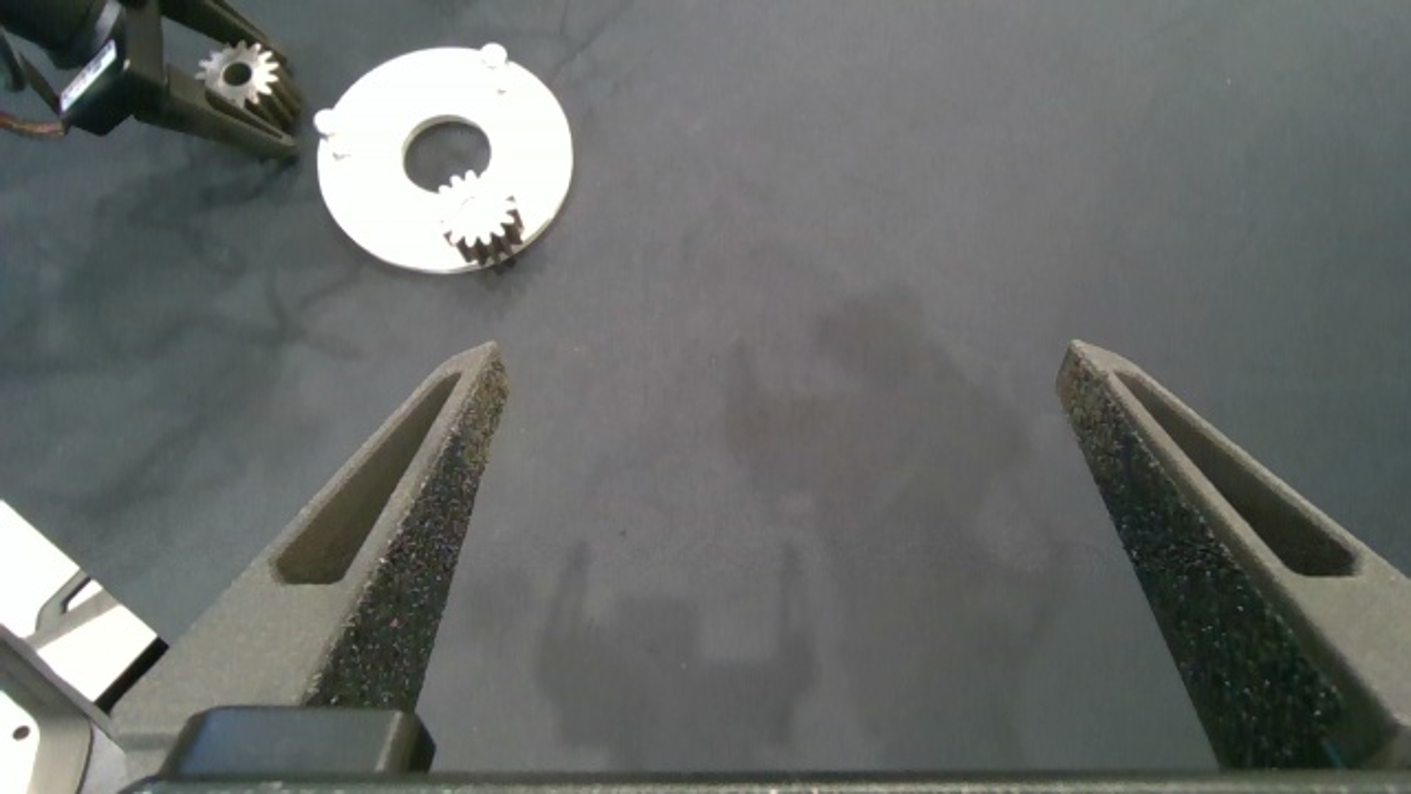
- To pick up the gear seen at (481, 223), how wide is it across in millimeters? A rough figure will do. Tell me briefly.
- 45 mm wide.
- From the camera, how far is the gear seen at (481, 223) in millimeters? A rough figure will do. Tell me briefly.
- Close to 359 mm.
